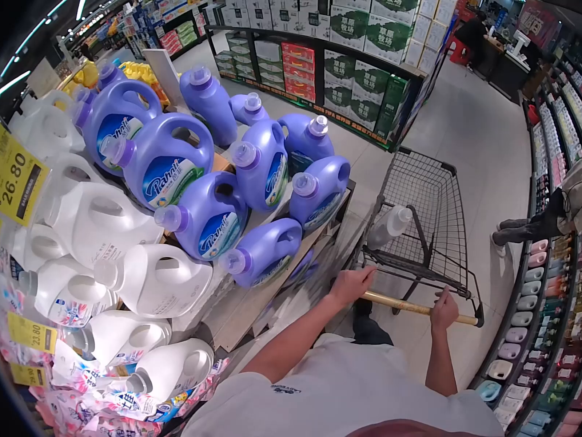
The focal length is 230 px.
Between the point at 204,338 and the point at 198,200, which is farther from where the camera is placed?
the point at 204,338

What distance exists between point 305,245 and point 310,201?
20.2 centimetres

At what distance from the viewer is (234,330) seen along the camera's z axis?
0.662m

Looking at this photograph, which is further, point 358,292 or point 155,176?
point 358,292

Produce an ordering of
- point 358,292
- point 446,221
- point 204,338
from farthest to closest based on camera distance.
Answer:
point 446,221, point 204,338, point 358,292

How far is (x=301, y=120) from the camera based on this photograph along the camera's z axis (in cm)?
63.2

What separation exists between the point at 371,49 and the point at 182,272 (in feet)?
5.299

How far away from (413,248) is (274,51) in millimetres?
1983

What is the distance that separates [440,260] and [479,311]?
44.2cm

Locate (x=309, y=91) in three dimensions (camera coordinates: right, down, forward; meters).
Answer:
(0.150, -1.197, 1.877)

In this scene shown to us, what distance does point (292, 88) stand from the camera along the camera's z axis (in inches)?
79.16

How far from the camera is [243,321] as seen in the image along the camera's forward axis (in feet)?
2.212

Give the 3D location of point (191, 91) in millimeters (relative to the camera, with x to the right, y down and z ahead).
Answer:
(-272, -327, 478)

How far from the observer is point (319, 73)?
64.17 inches

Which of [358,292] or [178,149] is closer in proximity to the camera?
[178,149]

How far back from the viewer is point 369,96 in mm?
1479

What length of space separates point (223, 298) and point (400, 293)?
1300mm

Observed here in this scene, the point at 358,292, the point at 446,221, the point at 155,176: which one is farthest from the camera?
the point at 446,221

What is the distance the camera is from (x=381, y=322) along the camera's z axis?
4.641 ft

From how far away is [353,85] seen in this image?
4.959 feet

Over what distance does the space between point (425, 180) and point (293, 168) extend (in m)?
0.890

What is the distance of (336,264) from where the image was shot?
61.66 inches

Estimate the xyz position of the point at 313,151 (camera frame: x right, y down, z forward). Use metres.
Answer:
(0.066, -0.200, 0.646)
